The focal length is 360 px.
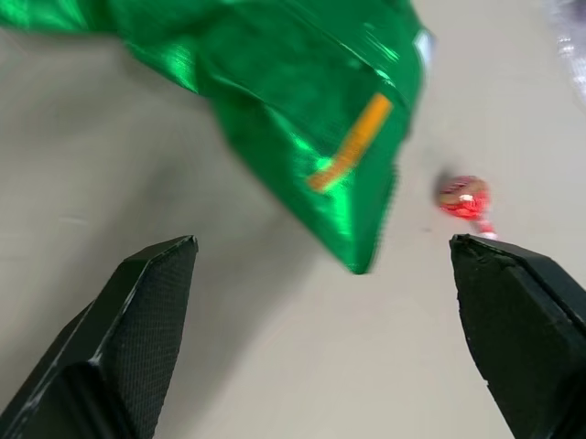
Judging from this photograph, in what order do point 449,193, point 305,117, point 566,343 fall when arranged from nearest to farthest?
point 566,343
point 305,117
point 449,193

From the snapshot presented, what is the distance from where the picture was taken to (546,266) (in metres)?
0.071

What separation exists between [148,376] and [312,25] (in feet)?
0.406

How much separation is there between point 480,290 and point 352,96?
0.275ft

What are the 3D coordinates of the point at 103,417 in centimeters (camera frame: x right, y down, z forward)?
(-3.1, 3.3, 5.9)

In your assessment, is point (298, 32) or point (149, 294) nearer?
point (149, 294)

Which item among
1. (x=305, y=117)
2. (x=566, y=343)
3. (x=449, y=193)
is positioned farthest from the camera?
(x=449, y=193)

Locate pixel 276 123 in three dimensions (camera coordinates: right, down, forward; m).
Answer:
(-0.004, -0.033, 0.123)

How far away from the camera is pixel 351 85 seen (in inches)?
5.29

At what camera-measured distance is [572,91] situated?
10.77 inches

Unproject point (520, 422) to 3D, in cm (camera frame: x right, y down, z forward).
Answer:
(4.6, 4.0, 7.0)

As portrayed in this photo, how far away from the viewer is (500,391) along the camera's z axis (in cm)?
7.6

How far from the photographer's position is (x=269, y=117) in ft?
0.401

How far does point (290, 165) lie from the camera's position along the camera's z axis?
12.7 cm

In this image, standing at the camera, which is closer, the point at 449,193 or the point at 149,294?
the point at 149,294

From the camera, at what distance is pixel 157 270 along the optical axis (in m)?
0.074

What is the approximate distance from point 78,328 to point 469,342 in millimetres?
86

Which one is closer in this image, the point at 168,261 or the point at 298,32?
the point at 168,261

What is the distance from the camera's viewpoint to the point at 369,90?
0.137 m

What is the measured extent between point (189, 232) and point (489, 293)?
89mm

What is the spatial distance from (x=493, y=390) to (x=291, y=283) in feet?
0.238

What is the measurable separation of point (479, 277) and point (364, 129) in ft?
0.239

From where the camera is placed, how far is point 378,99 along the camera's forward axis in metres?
0.138
